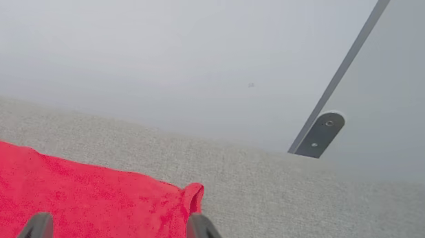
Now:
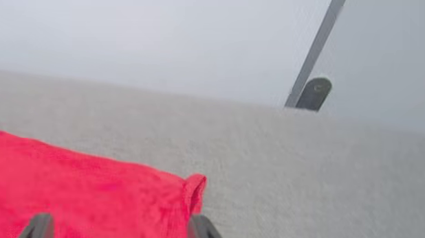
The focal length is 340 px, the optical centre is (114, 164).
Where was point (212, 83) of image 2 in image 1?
[215, 112]
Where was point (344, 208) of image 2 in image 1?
out of view
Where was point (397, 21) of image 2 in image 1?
[421, 63]
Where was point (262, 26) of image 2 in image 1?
[275, 59]
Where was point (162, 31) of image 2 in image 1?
[166, 56]
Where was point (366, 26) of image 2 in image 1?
[387, 66]
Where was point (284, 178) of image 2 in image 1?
out of view
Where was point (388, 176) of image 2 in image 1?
out of view
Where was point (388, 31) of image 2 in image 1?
[410, 73]
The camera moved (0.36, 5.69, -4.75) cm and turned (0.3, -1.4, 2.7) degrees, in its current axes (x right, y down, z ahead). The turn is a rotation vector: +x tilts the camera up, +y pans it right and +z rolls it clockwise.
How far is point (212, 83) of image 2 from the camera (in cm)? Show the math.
Same point in image 1: (215, 112)
Lens distortion: small
With the camera's turn undone = (215, 112) rotated by (-0.3, 1.4, -2.7) degrees = (221, 109)
Disparity in y = 109 − 83 = 26 px
Pixels from centre = 109 − 164 = -55 px
Depth = (focal length × move down − pixels from centre × move ahead) ÷ disparity = (340 × 5.69 − (-55) × (-4.75)) ÷ 26 = (1934.6 − 261.25) ÷ 26 = 1673.35 ÷ 26 = 64.4 cm
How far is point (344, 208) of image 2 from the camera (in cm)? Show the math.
Same point in image 1: out of view, so can't triangulate
Estimated depth ≈ 30.2 cm
